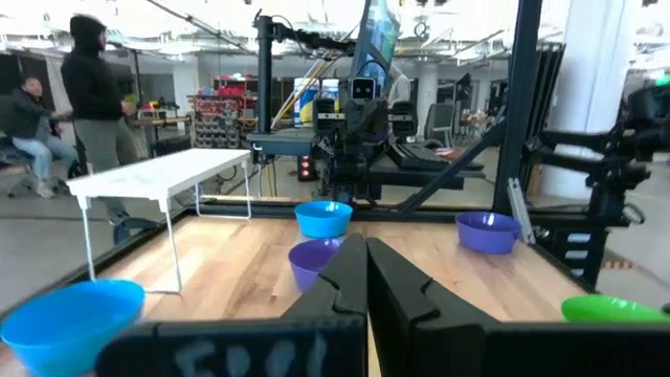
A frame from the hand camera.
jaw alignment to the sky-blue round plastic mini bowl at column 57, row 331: 11.7 inches to the left, 7.7 inches down.
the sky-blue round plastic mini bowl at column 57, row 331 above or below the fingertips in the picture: Below.
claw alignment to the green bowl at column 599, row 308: 10.7 inches to the right, 7.3 inches down.
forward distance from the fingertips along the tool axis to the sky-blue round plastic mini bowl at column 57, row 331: 6.9 inches.
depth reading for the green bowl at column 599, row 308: 14.2 inches.
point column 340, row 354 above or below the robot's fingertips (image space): Below.
